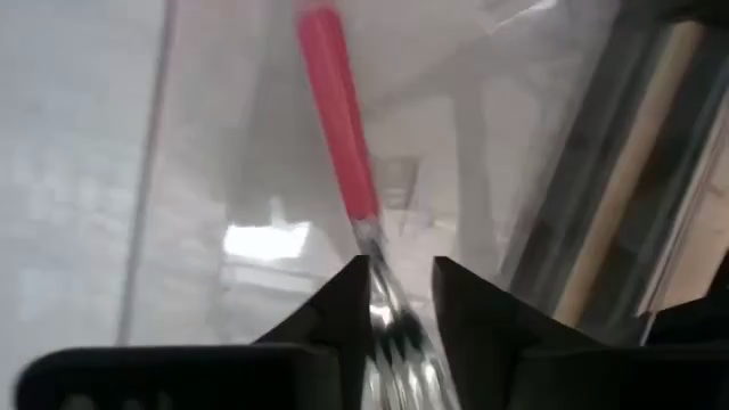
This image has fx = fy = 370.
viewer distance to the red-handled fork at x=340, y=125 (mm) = 184
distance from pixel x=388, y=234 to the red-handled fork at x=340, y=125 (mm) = 65
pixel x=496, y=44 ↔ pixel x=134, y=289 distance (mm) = 235
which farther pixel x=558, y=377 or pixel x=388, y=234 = pixel x=388, y=234
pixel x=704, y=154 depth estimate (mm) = 204
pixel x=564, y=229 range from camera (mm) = 216
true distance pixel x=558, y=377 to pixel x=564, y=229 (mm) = 192
